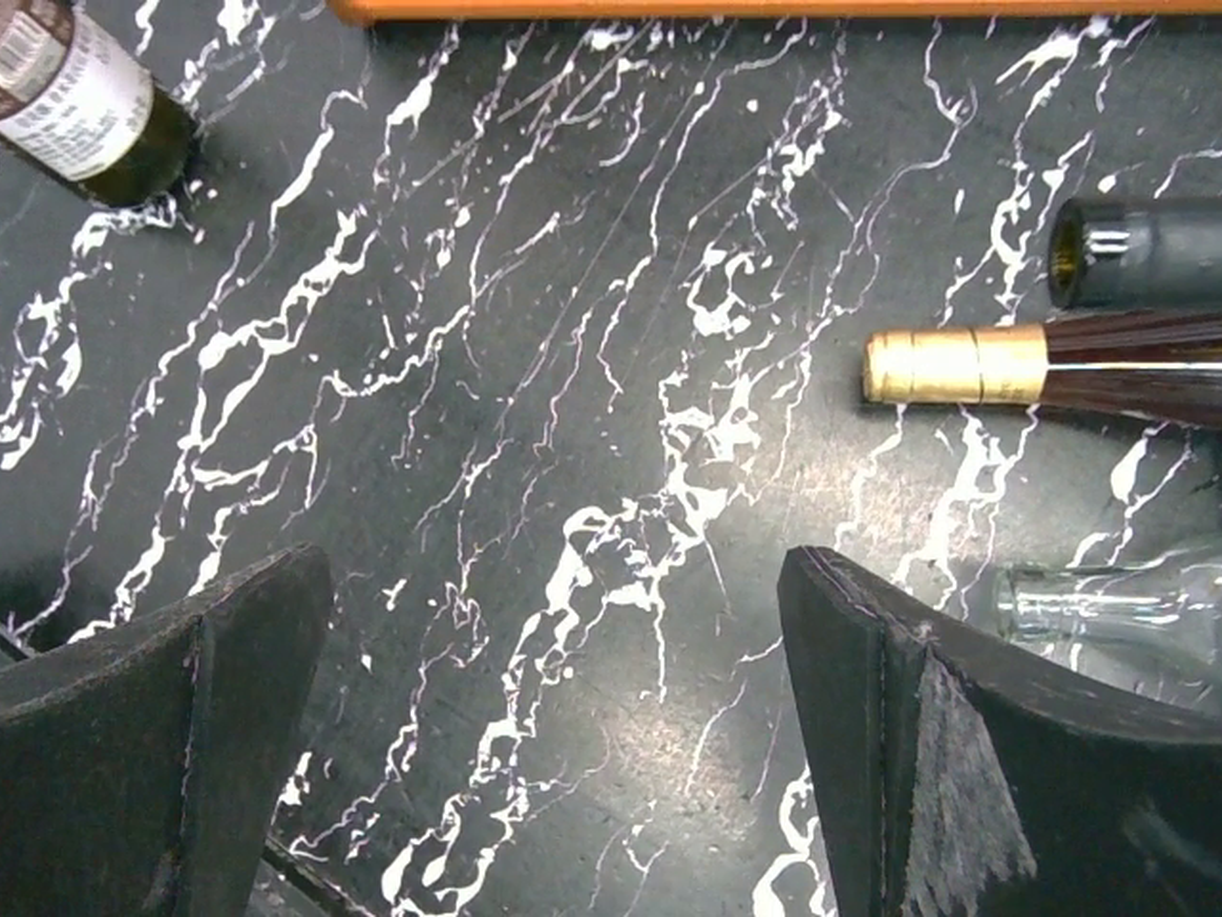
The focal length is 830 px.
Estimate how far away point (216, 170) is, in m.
0.435
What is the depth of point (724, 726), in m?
0.355
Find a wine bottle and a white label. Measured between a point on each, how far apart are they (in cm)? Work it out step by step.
Wine bottle: pixel (10, 58), depth ≈ 33.4 cm
White label: pixel (77, 128), depth ≈ 37.3 cm
Gap in the image plane ≈ 1.3 cm
Depth gap = 37.3 − 33.4 = 3.9 cm
Total distance = √(gap in the image plane² + depth gap²) = √(1.3² + 3.9²) = 4.1 cm
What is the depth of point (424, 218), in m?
0.408
